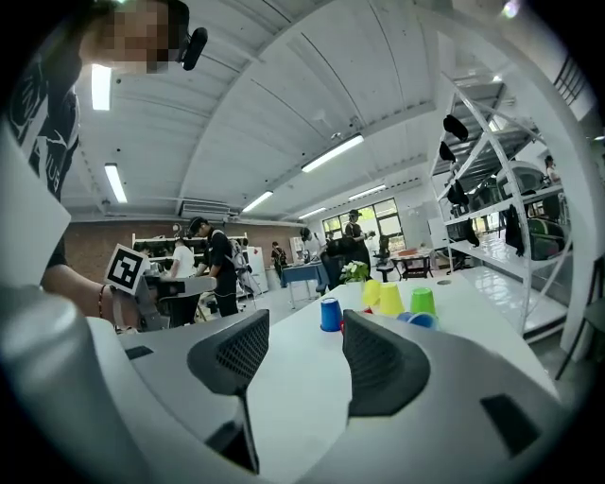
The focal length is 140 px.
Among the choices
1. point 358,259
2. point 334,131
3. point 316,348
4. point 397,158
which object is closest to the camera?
point 316,348

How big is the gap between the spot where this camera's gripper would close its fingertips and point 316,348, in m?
0.253

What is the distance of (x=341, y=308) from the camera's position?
1.539 feet

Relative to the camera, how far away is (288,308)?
8.566ft

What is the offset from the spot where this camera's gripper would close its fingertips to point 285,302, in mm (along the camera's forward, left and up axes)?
(2964, 391, -1301)

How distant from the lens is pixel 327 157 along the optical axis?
7.309 ft

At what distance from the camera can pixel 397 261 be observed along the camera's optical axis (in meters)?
1.957

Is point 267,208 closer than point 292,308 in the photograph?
No

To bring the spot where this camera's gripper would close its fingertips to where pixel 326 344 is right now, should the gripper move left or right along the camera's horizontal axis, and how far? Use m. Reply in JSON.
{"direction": "right", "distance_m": 0.059}

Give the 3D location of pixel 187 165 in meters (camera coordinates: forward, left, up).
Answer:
(2.001, 2.113, 1.388)

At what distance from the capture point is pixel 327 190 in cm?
437.5

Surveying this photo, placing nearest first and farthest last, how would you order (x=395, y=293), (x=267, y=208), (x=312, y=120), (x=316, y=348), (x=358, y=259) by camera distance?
(x=316, y=348)
(x=395, y=293)
(x=358, y=259)
(x=312, y=120)
(x=267, y=208)

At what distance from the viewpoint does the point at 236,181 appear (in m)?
2.951

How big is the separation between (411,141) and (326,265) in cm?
334.4

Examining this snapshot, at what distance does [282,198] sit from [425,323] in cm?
450.4

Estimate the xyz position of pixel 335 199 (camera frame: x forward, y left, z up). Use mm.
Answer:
(4588, -1045, 1398)

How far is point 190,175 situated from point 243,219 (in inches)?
101.08

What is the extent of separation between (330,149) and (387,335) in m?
2.585

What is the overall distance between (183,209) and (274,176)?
7.931ft

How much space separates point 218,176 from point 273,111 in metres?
1.783

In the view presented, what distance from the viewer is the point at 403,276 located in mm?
2043

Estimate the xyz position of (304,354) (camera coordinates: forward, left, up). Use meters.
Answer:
(0.262, -0.003, -0.241)

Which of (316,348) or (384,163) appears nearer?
(316,348)

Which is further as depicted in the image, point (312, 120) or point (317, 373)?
point (312, 120)

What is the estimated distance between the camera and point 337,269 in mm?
1494

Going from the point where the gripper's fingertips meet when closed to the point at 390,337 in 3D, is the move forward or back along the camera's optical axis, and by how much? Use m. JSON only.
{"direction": "back", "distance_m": 0.045}

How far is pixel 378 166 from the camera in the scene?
10.940 ft
